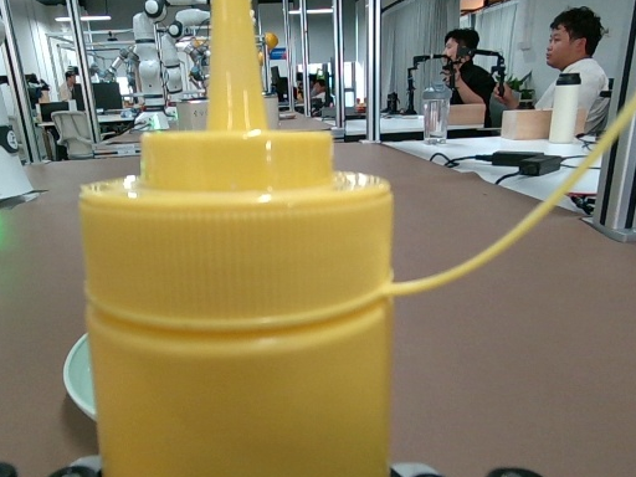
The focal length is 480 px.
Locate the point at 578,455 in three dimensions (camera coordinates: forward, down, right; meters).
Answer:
(0.247, 0.111, 0.133)

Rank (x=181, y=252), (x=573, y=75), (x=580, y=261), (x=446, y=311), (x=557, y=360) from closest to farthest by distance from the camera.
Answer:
(x=181, y=252), (x=557, y=360), (x=446, y=311), (x=580, y=261), (x=573, y=75)

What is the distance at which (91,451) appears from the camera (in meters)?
0.253

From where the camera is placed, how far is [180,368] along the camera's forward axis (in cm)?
7.0

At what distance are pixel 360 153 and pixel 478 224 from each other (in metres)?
0.802

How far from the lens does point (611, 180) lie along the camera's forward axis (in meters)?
0.587

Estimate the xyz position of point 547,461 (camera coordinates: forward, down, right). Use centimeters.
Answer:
(24.3, 11.3, 11.6)

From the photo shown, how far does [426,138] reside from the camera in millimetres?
1660

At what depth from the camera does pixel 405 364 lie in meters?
0.335

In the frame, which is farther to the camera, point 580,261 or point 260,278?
point 580,261

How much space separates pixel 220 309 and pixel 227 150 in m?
0.024

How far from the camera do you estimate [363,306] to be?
0.079m

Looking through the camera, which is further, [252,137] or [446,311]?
[446,311]

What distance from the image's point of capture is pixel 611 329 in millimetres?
373

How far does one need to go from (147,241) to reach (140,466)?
4.1 cm

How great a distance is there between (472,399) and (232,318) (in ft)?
0.866

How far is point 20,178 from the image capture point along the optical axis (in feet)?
3.162

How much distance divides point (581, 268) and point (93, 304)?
0.520 meters

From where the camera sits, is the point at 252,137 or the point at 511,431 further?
the point at 511,431

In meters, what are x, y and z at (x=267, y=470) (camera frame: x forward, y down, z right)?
(0.075, 0.037, -0.008)

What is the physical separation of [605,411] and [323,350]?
0.910 feet

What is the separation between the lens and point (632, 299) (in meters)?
0.423

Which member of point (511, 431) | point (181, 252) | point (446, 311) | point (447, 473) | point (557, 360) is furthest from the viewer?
point (446, 311)
